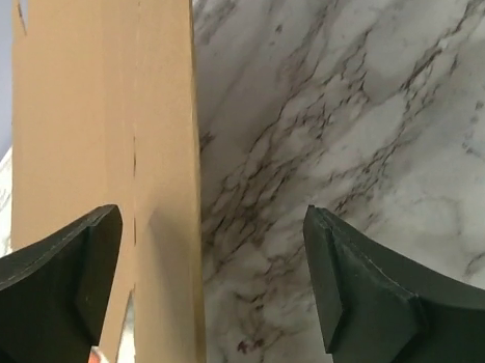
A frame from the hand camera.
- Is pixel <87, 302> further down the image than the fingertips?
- Yes.
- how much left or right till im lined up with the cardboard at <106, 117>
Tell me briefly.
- 9.7 cm to the left.
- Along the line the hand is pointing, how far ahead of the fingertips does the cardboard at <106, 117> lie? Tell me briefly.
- Something like 16.7 cm.
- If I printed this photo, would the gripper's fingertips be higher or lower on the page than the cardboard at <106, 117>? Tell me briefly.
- The gripper's fingertips are lower in the photo.
